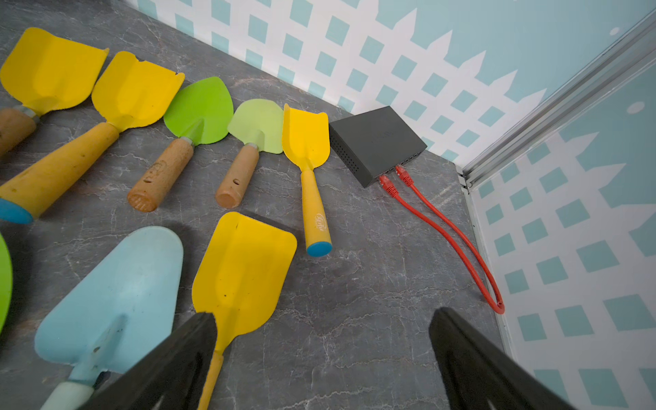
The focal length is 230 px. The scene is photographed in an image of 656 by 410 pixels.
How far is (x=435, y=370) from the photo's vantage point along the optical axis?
0.746 ft

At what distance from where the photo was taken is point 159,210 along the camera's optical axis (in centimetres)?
21.4

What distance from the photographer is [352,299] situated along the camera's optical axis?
0.769ft

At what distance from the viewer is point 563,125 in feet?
1.23

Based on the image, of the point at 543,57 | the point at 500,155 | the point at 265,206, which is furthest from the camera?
the point at 500,155

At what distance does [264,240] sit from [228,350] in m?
0.09

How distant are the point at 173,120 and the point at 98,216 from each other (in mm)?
121

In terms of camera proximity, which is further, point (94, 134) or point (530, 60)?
point (530, 60)

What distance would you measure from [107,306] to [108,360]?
3.4 centimetres

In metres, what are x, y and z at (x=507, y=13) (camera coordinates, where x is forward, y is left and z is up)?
(0.316, -0.255, 0.240)

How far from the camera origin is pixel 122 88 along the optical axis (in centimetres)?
25.1

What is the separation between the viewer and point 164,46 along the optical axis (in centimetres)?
33.8

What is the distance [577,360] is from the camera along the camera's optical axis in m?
0.27

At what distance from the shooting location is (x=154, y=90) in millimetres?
265

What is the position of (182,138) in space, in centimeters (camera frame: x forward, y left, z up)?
(23.9, 14.6, 6.0)

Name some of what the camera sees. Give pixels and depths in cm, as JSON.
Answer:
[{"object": "yellow shovel", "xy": [245, 262], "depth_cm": 20.9}]

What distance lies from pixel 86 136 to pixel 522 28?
538 mm

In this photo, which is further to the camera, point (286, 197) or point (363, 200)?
point (363, 200)
